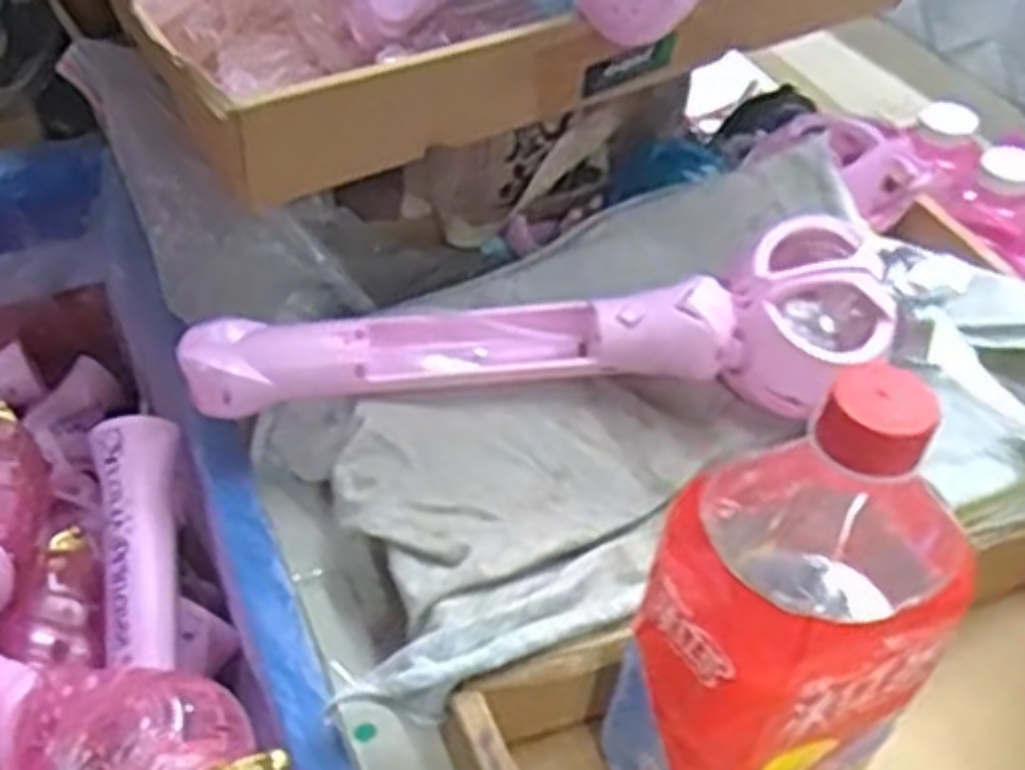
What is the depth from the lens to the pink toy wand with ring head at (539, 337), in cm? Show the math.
Edges: (204, 414), (890, 292)
Physical span parallel to the image plane ≈ 34.3 cm
Span in pixels = √((890 - 204)² + (414 - 292)²) = 697 px
Focal length ≈ 1120 px
Depth = focal length × physical span / span in pixels = 1120 × 34.3 / 697 = 55.1 cm
